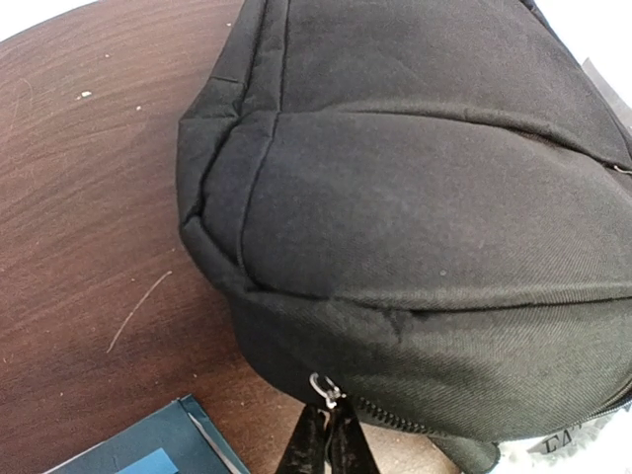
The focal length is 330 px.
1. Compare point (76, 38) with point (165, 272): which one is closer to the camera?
point (165, 272)
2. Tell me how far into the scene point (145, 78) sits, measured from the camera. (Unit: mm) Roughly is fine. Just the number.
204
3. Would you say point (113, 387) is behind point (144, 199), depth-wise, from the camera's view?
nope
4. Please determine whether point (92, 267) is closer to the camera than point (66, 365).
nope
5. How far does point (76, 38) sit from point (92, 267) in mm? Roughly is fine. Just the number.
241
